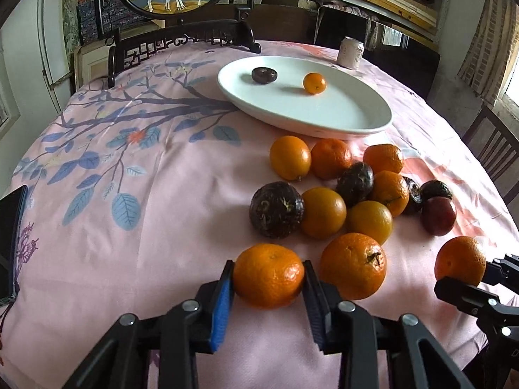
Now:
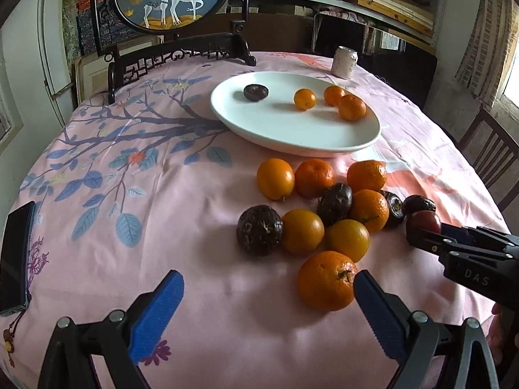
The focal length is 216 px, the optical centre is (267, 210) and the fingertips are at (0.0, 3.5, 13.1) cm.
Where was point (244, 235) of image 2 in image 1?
[260, 214]
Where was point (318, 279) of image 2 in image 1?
[346, 263]
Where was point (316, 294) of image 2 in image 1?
[344, 280]
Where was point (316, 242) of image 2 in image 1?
[339, 224]
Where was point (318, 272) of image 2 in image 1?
[345, 255]
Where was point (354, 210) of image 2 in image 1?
[376, 192]
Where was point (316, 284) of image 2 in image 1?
[343, 269]
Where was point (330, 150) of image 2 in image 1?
[346, 131]
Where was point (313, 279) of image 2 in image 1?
[340, 263]
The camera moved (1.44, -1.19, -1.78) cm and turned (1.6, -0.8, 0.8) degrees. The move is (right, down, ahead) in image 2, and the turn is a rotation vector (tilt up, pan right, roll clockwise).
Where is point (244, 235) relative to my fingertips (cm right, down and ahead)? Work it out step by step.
In image 1: (260, 214)
Lens distortion: small
With the camera's turn undone = (260, 214) rotated by (-1.6, 0.8, -0.8) degrees = (263, 220)
Disparity in x = 263 - 244 = 19 px
Pixels from centre = 263 - 267 = -4 px
Depth = (focal length * move right - pixels from centre * move ahead) / disparity = (216 * 1.44 - (-4) * (-1.78)) / 19 = (311.04 - 7.12) / 19 = 303.92 / 19 = 16.0 cm
Right of the camera = (x - centre x) * depth / focal length = (244 - 267) * 16.0 / 216 = -1.7 cm
Down from the camera = (y - centre y) * depth / focal length = (235 - 210) * 16.0 / 216 = 1.9 cm
Offset = (right, down, depth) - fingertips = (-1.7, 1.9, 16.0) - (0.0, 3.5, 13.1) = (-1.7, -1.6, 2.9) cm
Between the fingers? no
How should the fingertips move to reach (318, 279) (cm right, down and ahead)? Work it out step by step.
In image 1: (346, 263)
Lens distortion: small
With the camera's turn undone = (346, 263) rotated by (-1.6, 0.8, -0.8) degrees = (351, 269)
Disparity in x = 351 - 318 = 33 px
Pixels from centre = 351 - 267 = 84 px
Depth = (focal length * move right - pixels from centre * move ahead) / disparity = (216 * 1.44 - 84 * (-1.78)) / 33 = (311.04 - (-149.52)) / 33 = 460.56 / 33 = 14.0 cm
Right of the camera ≈ 3.5 cm
Down from the camera ≈ 4.7 cm
Offset = (right, down, depth) - fingertips = (3.5, 4.7, 14.0) - (0.0, 3.5, 13.1) = (3.5, 1.2, 0.9) cm
Between the fingers? maybe
